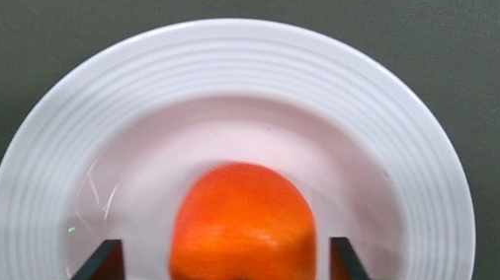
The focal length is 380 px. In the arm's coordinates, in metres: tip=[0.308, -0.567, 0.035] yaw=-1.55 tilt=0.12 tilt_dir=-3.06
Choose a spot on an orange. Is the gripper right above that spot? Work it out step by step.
Orange: pixel (241, 247)
Spot straight below the gripper: (227, 265)
Offset right in the picture ≈ 0.007 m
Offset up in the picture ≈ 0.024 m
Picture right, in the arm's axes = (cos(yaw), sin(yaw)) = (cos(-1.55), sin(-1.55)) = (0.021, -1.000)
Picture up, in the arm's axes = (-sin(yaw), cos(yaw)) = (1.000, 0.021)
Move = offset right * picture right + offset up * picture up = 0.007 * (0.021, -1.000) + 0.024 * (1.000, 0.021) = (0.024, -0.006) m
New position = tip + move = (0.308, -0.567) + (0.024, -0.006) = (0.332, -0.573) m
Distance to move = sqrt(0.024^2 + (-0.006)^2) = 0.025 m
Lined up (within 0.02 m)? 0.025 >= 0.02, so no
